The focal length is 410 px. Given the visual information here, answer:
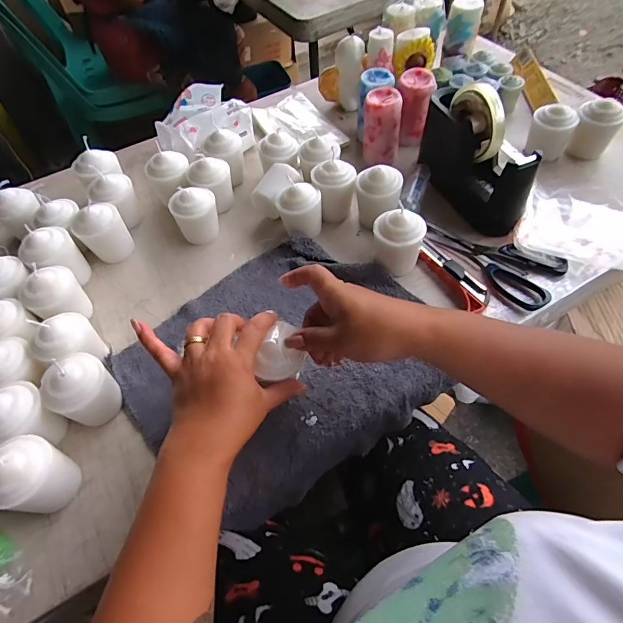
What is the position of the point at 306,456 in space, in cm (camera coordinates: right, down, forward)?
(-0.4, 13.6, 38.5)

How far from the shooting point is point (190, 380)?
0.334 meters

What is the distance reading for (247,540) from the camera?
52.0 cm

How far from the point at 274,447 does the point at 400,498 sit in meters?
0.210

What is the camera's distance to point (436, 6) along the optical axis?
0.655 meters

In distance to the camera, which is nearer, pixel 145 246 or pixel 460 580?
pixel 460 580

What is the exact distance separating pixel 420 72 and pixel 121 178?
0.438 meters

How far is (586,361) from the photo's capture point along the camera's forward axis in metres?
0.293

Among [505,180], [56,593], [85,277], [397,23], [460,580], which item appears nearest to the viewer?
[460,580]

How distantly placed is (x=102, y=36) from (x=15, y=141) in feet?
2.612

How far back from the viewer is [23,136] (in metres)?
1.751

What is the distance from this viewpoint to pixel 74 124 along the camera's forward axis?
145.1 centimetres

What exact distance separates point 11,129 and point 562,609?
223.8 cm

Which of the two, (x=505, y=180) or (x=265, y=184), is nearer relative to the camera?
(x=505, y=180)

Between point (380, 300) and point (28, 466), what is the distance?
12.37 inches

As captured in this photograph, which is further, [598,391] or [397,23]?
[397,23]

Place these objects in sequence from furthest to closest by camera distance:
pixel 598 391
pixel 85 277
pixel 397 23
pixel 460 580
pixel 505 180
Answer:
pixel 397 23
pixel 85 277
pixel 505 180
pixel 598 391
pixel 460 580

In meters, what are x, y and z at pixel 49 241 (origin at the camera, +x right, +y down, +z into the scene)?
(-0.303, -0.081, 0.473)

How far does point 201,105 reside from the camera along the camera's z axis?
0.626 meters

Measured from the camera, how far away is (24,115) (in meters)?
1.710

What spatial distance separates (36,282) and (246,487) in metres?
0.310

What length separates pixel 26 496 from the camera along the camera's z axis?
0.325 meters

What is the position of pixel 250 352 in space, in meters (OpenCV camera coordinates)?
(-0.051, 0.034, 0.343)
